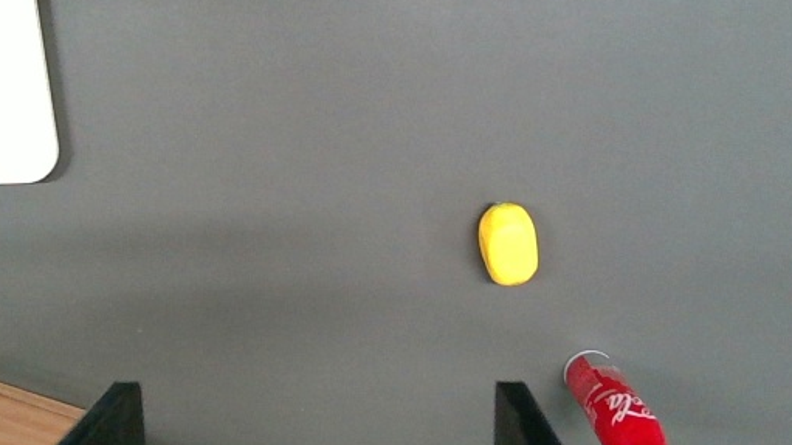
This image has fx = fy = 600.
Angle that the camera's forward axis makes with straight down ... 16°
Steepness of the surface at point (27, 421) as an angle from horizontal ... 81°
